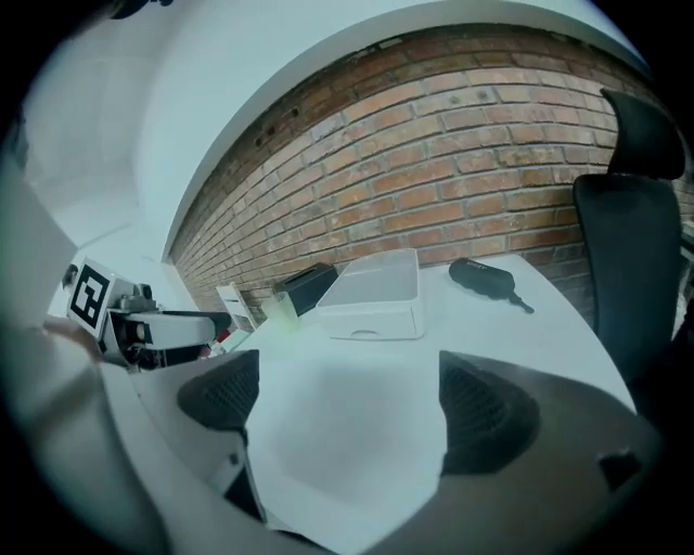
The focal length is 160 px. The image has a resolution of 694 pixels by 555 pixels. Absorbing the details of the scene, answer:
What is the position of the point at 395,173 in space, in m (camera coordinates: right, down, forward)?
(0.132, -0.282, 0.399)

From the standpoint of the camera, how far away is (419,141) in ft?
1.099

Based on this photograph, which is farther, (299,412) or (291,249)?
(291,249)

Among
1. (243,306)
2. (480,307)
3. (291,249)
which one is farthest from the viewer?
(243,306)

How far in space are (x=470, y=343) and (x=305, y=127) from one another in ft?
2.293

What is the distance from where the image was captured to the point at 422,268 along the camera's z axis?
1.612 feet

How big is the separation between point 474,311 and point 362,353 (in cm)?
22.7

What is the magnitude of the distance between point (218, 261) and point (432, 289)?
125.4cm

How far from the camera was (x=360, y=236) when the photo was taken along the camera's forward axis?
1.719 feet

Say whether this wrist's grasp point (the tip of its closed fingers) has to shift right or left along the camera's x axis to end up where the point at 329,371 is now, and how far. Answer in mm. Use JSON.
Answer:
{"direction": "left", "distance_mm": 25}

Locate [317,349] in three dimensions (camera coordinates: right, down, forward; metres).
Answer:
(-0.064, 0.157, 0.328)

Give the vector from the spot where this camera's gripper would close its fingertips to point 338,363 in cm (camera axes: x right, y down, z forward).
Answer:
(-0.8, 10.7, 16.9)

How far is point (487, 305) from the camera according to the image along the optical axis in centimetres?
26.0

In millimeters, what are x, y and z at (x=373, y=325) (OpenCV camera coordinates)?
(45, 86, 272)

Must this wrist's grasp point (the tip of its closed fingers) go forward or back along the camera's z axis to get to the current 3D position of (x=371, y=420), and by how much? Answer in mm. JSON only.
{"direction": "forward", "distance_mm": 64}

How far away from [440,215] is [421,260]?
0.487ft

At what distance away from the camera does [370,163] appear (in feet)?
1.337

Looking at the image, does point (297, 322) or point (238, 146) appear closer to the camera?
point (297, 322)

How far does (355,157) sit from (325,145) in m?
0.105

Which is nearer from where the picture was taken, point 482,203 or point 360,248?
point 482,203

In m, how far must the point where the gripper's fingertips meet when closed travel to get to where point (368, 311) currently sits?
0.165

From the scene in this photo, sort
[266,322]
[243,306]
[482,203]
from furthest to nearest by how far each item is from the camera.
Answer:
[243,306]
[266,322]
[482,203]

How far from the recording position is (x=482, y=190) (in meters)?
0.329

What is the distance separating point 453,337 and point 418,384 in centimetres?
10.2

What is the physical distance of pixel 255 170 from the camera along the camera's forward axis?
544 millimetres

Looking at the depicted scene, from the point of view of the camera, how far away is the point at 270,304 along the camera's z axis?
1.300 feet

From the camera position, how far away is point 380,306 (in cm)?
25.8
